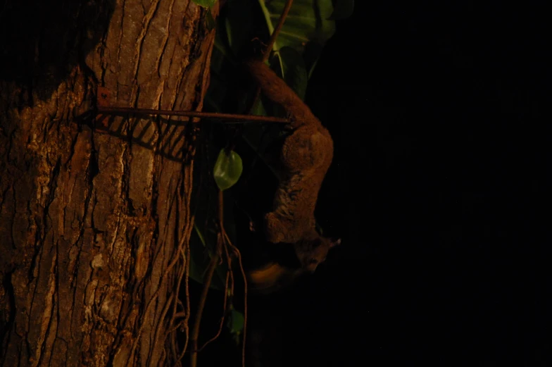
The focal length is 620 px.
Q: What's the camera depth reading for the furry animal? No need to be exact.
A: ~0.90 metres
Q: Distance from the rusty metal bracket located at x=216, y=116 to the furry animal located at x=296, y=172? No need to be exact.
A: ~0.15 metres
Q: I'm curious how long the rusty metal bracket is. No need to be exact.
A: ~0.25 metres
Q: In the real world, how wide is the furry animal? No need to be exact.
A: ~0.07 metres
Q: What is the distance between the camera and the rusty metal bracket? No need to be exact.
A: ~0.83 metres
